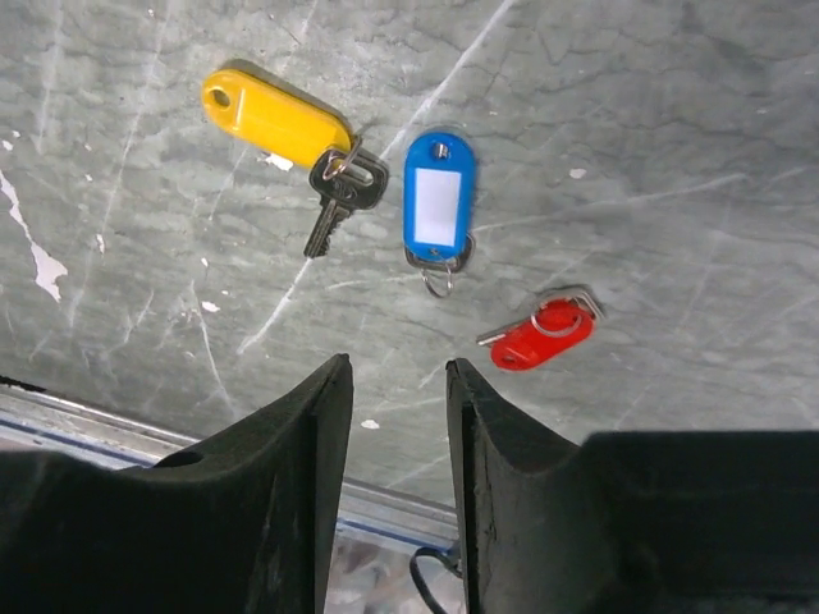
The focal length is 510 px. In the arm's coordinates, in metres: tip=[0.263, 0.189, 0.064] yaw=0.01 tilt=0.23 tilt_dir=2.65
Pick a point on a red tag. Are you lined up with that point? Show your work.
Red tag: at (525, 348)
Where the gripper would land: (438, 258)
Gap right in the picture ~ 0.038 m
Gap up in the picture ~ -0.042 m
Picture right, in the arm's axes = (cos(yaw), sin(yaw)) = (cos(0.01), sin(0.01)) = (1.000, 0.010)
Picture up, in the arm's axes = (-sin(yaw), cos(yaw)) = (-0.010, 1.000)
Move = gap right * picture right + gap up * picture up = 0.038 * (1.000, 0.010) + (-0.042) * (-0.010, 1.000) = (0.038, -0.042) m
Target = tip + move = (0.263, 0.189) + (0.038, -0.042) = (0.301, 0.147) m
Length of the move = sqrt(0.038**2 + (-0.042)**2) = 0.057 m
Lined up (within 0.02 m)? 0.057 >= 0.02, so no
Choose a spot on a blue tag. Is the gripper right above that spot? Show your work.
Blue tag: at (439, 169)
Where the gripper would land: (438, 258)
Gap right in the picture ~ -0.001 m
Gap up in the picture ~ 0.036 m
Picture right, in the arm's axes = (cos(yaw), sin(yaw)) = (cos(0.01), sin(0.01)) = (1.000, 0.010)
Picture up, in the arm's axes = (-sin(yaw), cos(yaw)) = (-0.010, 1.000)
Move = gap right * picture right + gap up * picture up = -0.001 * (1.000, 0.010) + 0.036 * (-0.010, 1.000) = (-0.001, 0.036) m
Target = tip + move = (0.263, 0.189) + (-0.001, 0.036) = (0.262, 0.225) m
Length of the move = sqrt((-0.001)**2 + 0.036**2) = 0.036 m
Lined up (within 0.02 m)? 0.036 >= 0.02, so no
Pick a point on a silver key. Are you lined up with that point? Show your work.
Silver key: at (356, 188)
Where the gripper would land: (438, 258)
Gap right in the picture ~ -0.030 m
Gap up in the picture ~ 0.024 m
Picture right, in the arm's axes = (cos(yaw), sin(yaw)) = (cos(0.01), sin(0.01)) = (1.000, 0.010)
Picture up, in the arm's axes = (-sin(yaw), cos(yaw)) = (-0.010, 1.000)
Move = gap right * picture right + gap up * picture up = -0.030 * (1.000, 0.010) + 0.024 * (-0.010, 1.000) = (-0.030, 0.024) m
Target = tip + move = (0.263, 0.189) + (-0.030, 0.024) = (0.233, 0.213) m
Length of the move = sqrt((-0.030)**2 + 0.024**2) = 0.038 m
Lined up (within 0.02 m)? 0.038 >= 0.02, so no
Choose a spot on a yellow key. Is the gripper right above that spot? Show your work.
Yellow key: at (251, 109)
Where the gripper would land: (438, 258)
Gap right in the picture ~ -0.060 m
Gap up in the picture ~ 0.051 m
Picture right, in the arm's axes = (cos(yaw), sin(yaw)) = (cos(0.01), sin(0.01)) = (1.000, 0.010)
Picture up, in the arm's axes = (-sin(yaw), cos(yaw)) = (-0.010, 1.000)
Move = gap right * picture right + gap up * picture up = -0.060 * (1.000, 0.010) + 0.051 * (-0.010, 1.000) = (-0.061, 0.050) m
Target = tip + move = (0.263, 0.189) + (-0.061, 0.050) = (0.202, 0.239) m
Length of the move = sqrt((-0.061)**2 + 0.050**2) = 0.079 m
Lined up (within 0.02 m)? 0.079 >= 0.02, so no
